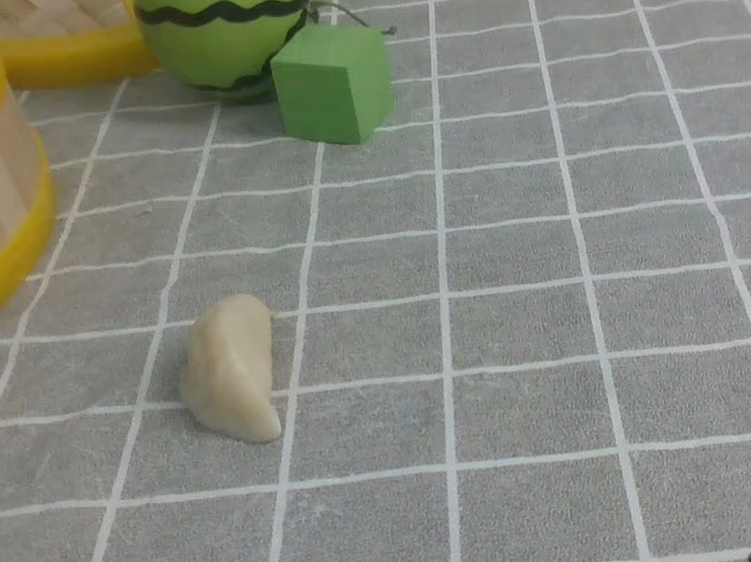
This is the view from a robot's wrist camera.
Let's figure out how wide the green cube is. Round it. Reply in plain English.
About 5 cm.

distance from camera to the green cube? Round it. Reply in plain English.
Its depth is about 41 cm.

